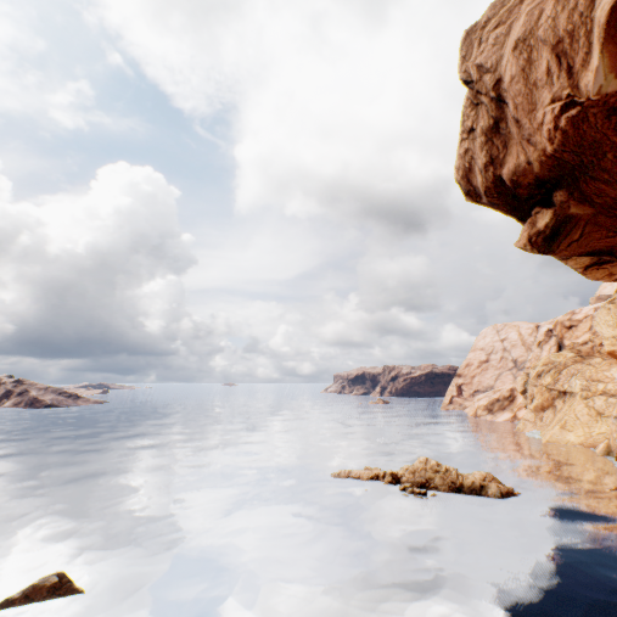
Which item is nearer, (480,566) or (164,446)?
(480,566)

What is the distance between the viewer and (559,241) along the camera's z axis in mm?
20901

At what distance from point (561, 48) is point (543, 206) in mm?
7955

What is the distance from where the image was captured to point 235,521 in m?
28.8

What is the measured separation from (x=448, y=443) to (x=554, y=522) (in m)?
33.3

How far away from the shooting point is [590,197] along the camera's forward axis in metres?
18.0

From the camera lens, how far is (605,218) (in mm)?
18573

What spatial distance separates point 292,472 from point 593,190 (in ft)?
123

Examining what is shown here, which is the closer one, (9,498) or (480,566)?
(480,566)

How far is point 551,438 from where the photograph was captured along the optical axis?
61.2 meters

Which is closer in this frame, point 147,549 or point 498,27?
point 498,27

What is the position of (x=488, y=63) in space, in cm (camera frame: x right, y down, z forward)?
(1007, -1362, 2121)

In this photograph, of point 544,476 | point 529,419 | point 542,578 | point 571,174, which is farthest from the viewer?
point 529,419

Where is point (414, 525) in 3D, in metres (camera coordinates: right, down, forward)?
(7.62, 15.44, 27.89)

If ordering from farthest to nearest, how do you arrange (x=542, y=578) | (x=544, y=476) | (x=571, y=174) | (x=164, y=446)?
1. (x=164, y=446)
2. (x=544, y=476)
3. (x=542, y=578)
4. (x=571, y=174)

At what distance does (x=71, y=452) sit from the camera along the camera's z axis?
55174 mm

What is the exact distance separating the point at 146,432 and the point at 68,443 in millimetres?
13800

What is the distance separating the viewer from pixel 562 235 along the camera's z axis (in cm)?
2048

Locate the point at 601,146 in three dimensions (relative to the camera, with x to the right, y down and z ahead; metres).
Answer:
(12.07, -6.65, 15.61)

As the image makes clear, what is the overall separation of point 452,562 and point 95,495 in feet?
98.5

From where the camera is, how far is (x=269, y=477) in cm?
4101

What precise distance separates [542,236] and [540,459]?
129 feet

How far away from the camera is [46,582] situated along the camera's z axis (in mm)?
19385
